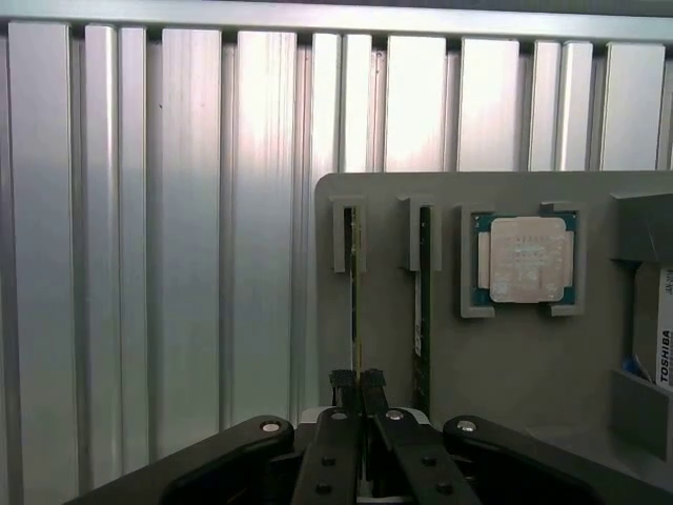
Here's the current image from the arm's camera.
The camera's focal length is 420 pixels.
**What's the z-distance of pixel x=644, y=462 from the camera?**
Approximately 0.231 meters.

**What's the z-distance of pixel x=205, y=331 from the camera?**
Approximately 0.227 meters.

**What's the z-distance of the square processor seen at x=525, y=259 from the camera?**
Approximately 0.207 meters.

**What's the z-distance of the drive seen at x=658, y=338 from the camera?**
Approximately 0.200 meters.

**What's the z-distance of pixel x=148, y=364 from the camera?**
Approximately 0.228 meters.

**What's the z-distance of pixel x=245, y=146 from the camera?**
Approximately 0.222 meters.

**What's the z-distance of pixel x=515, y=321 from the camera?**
Approximately 0.221 meters.

